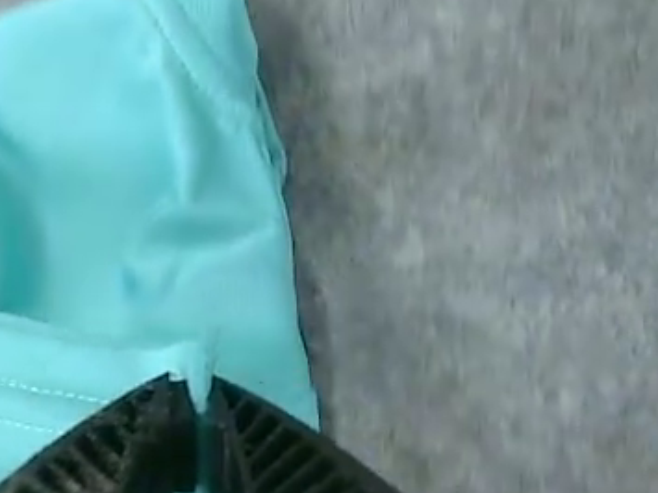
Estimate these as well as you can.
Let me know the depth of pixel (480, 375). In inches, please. 10.0 in
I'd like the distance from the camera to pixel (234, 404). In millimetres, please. 125 mm
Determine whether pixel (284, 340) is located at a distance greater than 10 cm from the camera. Yep
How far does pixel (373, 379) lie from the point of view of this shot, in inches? 10.0 in
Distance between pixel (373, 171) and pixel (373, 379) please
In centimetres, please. 6.2 cm
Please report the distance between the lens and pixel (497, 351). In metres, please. 0.253 m
